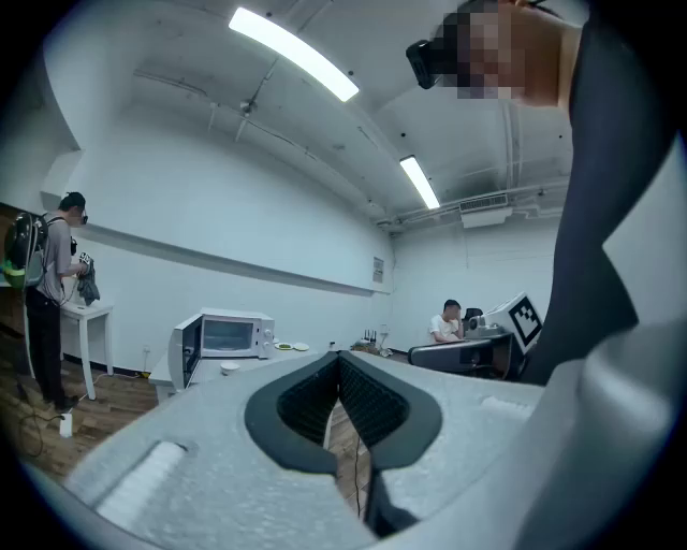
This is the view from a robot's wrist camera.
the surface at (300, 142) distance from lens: 1.85 meters.
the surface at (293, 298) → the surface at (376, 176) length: 2.50 meters.
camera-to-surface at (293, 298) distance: 2.32 meters.
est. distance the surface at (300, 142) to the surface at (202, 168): 1.31 meters.
